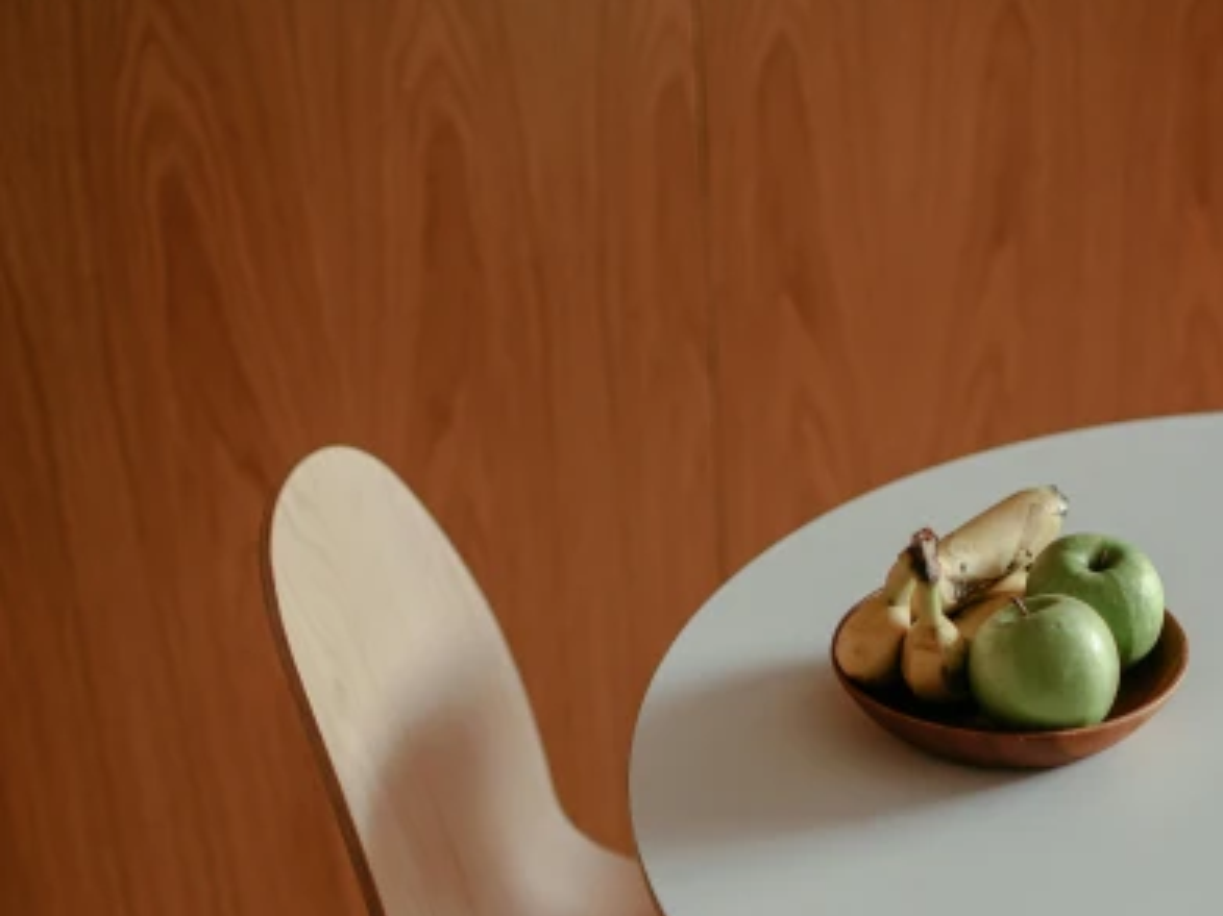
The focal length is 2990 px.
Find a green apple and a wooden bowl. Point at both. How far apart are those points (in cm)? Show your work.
Green apple: at (1046, 664), depth: about 148.5 cm
Wooden bowl: at (1027, 745), depth: about 150.4 cm
Difference in the image plane: about 4.1 cm
Depth difference = 150.4 - 148.5 = 1.9 cm
Total distance = sqrt(difference in the image plane^2 + depth difference^2) = sqrt(4.1^2 + 1.9^2) = 4.5 cm
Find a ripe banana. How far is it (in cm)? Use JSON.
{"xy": [933, 636], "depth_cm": 152.0}
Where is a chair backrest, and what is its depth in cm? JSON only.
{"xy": [423, 754], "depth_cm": 167.8}
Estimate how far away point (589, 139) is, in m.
2.198
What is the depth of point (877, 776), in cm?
152.4
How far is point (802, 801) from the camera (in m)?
1.507
